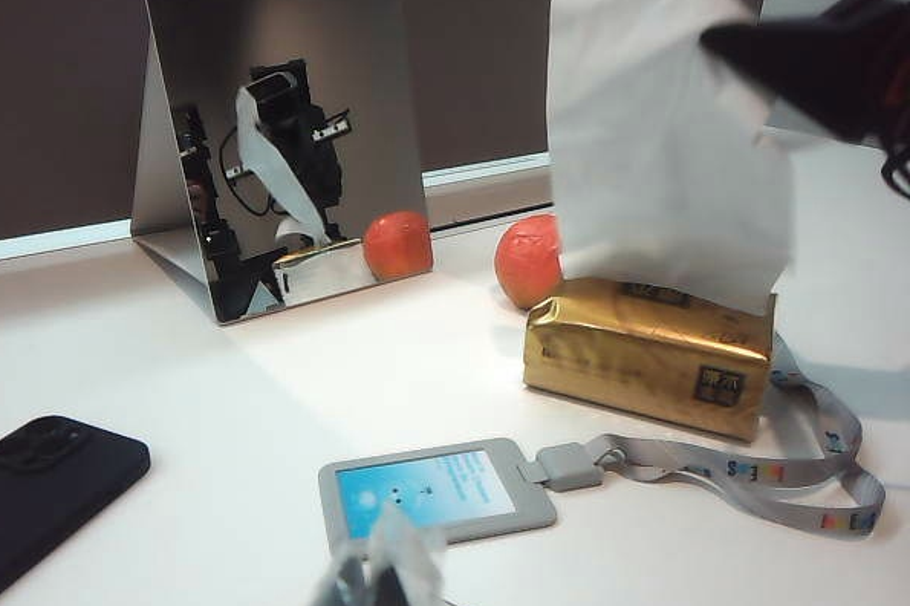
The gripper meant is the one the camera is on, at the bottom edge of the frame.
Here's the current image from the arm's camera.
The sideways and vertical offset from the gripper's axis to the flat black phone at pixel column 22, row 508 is 0.181 m left and 0.156 m down.
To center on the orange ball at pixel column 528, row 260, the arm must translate right.
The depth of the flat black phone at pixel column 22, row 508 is 0.320 m.
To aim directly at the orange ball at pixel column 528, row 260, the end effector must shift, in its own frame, down.
